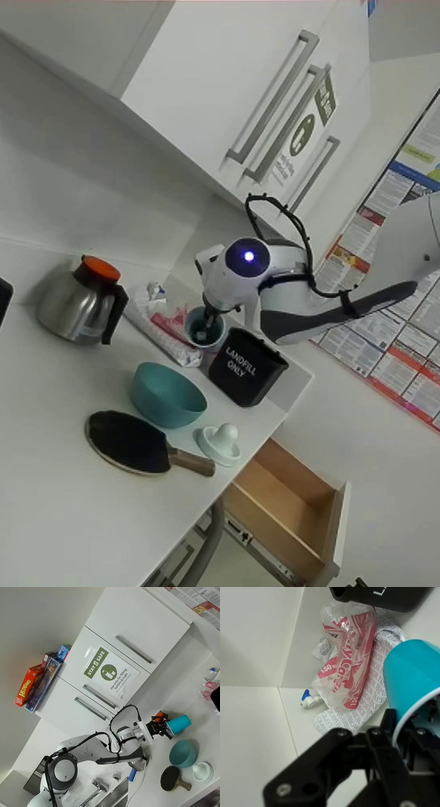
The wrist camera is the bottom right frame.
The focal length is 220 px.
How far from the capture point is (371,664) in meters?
0.507

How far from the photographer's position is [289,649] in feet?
2.328

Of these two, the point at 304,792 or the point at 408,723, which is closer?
the point at 304,792

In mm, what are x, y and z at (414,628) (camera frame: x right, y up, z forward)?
(165, 133, 422)

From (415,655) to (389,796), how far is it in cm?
12.9

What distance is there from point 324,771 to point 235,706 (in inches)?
24.81

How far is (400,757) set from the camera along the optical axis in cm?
9.3

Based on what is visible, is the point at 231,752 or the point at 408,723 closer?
the point at 408,723

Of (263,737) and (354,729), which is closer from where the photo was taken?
(354,729)

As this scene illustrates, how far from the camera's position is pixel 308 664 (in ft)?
2.505

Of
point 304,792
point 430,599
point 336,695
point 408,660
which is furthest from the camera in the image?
point 336,695

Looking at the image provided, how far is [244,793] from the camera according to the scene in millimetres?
505

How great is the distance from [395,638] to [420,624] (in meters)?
0.052

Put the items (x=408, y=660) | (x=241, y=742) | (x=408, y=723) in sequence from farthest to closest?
(x=241, y=742)
(x=408, y=660)
(x=408, y=723)

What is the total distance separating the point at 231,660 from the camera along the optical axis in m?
0.678

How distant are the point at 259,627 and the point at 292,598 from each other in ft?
0.387

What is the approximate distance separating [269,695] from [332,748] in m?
0.675

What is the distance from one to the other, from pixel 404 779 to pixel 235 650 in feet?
2.202

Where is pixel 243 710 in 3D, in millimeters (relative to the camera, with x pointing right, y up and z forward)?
(-245, -38, 671)

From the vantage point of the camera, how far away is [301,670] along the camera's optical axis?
2.544 ft

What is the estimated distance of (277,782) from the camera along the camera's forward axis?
0.287 feet

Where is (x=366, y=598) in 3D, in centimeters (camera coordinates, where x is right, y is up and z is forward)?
(6.0, 16.2, 36.5)

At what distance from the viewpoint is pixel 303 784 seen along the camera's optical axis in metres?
0.085
